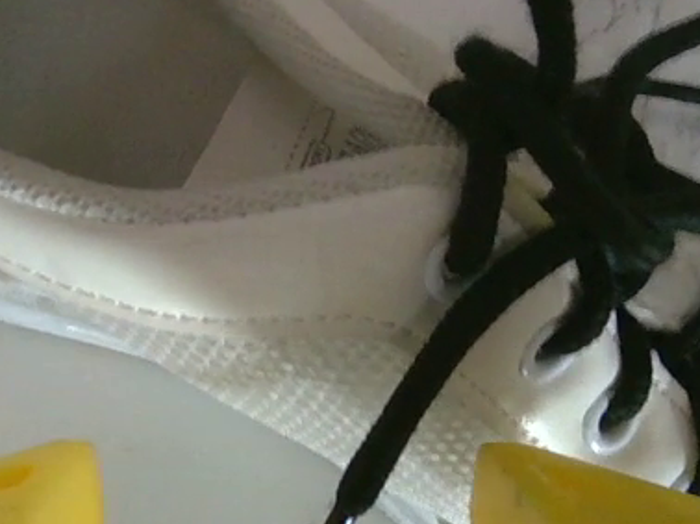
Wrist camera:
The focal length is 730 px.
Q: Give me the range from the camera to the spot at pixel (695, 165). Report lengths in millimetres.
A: 198mm
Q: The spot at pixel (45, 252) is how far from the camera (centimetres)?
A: 7.8cm
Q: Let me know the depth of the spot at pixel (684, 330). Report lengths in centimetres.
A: 10.9cm
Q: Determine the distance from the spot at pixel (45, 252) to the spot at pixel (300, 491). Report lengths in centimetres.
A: 8.3cm
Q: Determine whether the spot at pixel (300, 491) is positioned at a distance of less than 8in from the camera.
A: yes
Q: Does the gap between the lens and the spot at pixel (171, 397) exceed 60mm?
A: yes
